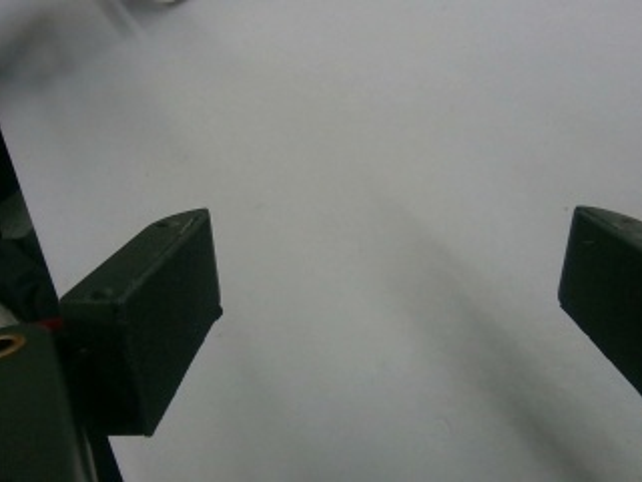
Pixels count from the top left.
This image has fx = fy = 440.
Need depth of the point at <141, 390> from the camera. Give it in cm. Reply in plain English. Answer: About 7.3 centimeters.
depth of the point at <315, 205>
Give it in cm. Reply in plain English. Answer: Close to 19.4 centimeters.
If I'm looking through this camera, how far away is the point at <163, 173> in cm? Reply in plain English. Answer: About 24.0 centimeters from the camera.
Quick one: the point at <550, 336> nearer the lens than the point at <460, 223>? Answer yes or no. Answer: yes
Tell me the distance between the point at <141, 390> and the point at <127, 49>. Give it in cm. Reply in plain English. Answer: Somewhere around 31.4 centimeters.
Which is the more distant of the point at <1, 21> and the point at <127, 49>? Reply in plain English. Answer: Farther: the point at <1, 21>
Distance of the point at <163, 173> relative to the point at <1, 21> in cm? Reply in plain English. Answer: approx 31.4 centimeters
